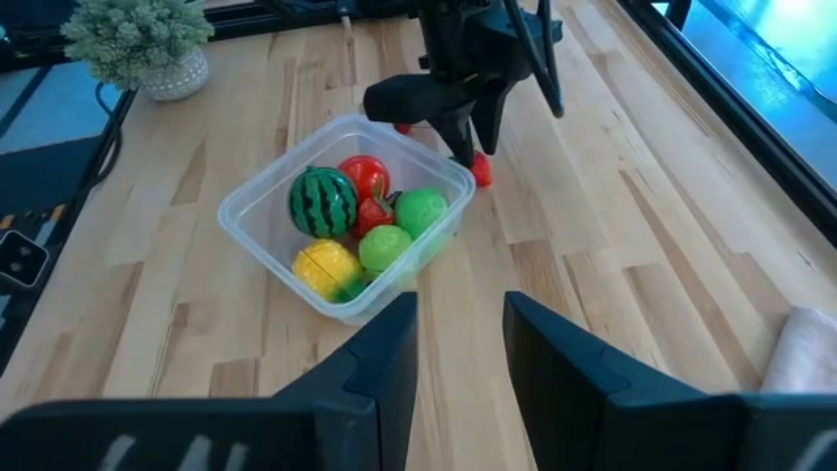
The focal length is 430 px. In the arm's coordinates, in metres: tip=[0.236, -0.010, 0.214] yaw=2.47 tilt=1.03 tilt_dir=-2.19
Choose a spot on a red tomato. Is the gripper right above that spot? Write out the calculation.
Red tomato: pixel (364, 177)
Where the gripper would land: below the picture
Offset right in the picture ≈ -0.084 m
Offset up in the picture ≈ 0.233 m
Picture right, in the arm's axes = (cos(yaw), sin(yaw)) = (cos(2.47), sin(2.47)) = (-0.783, 0.622)
Picture up, in the arm's axes = (-sin(yaw), cos(yaw)) = (-0.622, -0.783)
Move = offset right * picture right + offset up * picture up = -0.084 * (-0.783, 0.622) + 0.233 * (-0.622, -0.783) = (-0.079, -0.235) m
New position = tip + move = (0.236, -0.010) + (-0.079, -0.235) = (0.157, -0.245) m
Distance to move = sqrt((-0.079)^2 + (-0.235)^2) = 0.248 m
Lined up (within 0.02 m)? 0.248 >= 0.02, so no
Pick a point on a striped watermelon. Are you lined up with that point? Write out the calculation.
Striped watermelon: pixel (323, 202)
Where the gripper would land: below the picture
Offset right in the picture ≈ -0.115 m
Offset up in the picture ≈ 0.199 m
Picture right, in the arm's axes = (cos(yaw), sin(yaw)) = (cos(2.47), sin(2.47)) = (-0.783, 0.622)
Picture up, in the arm's axes = (-sin(yaw), cos(yaw)) = (-0.622, -0.783)
Move = offset right * picture right + offset up * picture up = -0.115 * (-0.783, 0.622) + 0.199 * (-0.622, -0.783) = (-0.034, -0.227) m
New position = tip + move = (0.236, -0.010) + (-0.034, -0.227) = (0.202, -0.237) m
Distance to move = sqrt((-0.034)^2 + (-0.227)^2) = 0.230 m
Lined up (within 0.02 m)? 0.230 >= 0.02, so no
